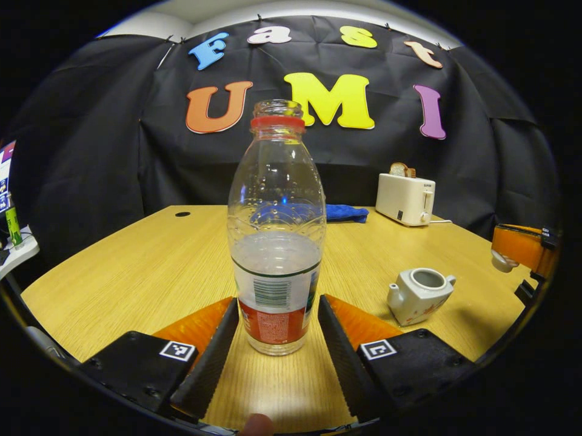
Quick one: the white teapot at pixel 419,295 or the spot at pixel 428,137, which is farther out from the camera?
(a) the spot at pixel 428,137
(b) the white teapot at pixel 419,295
a
Tell me the distance from the viewpoint to the wooden table at pixel 136,266.
(a) 15 cm
(b) 24 cm
b
The spot at pixel 270,77 or the spot at pixel 414,194, which one's closer?
(a) the spot at pixel 270,77
(b) the spot at pixel 414,194
b
